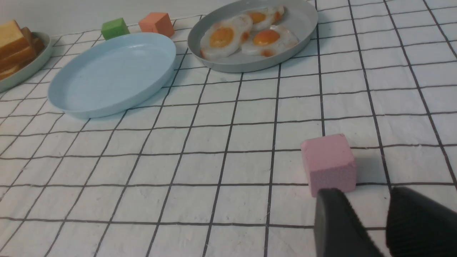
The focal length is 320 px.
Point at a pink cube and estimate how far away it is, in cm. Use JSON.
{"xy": [328, 164], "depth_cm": 24.4}
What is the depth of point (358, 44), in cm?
40.6
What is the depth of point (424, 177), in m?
0.26
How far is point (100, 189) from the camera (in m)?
0.33
